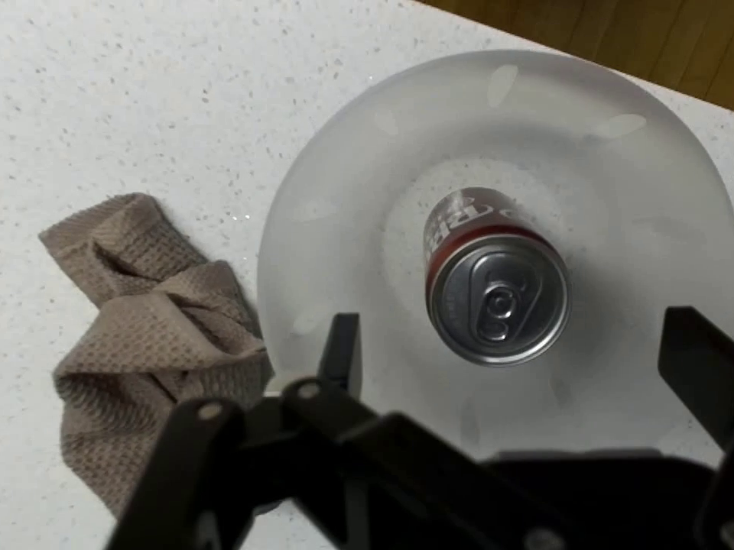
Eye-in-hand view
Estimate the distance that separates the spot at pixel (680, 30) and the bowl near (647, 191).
The bowl near (647, 191) lies at a distance from the spot at pixel (680, 30) of about 944 millimeters.

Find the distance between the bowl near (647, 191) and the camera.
From the viewpoint of this photo, the bowl near (647, 191) is 261 millimeters away.

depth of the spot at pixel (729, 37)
The spot at pixel (729, 37) sits 985 millimeters from the camera.

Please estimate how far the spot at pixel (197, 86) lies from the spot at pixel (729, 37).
The actual distance between the spot at pixel (197, 86) and the spot at pixel (729, 37) is close to 1066 millimeters.

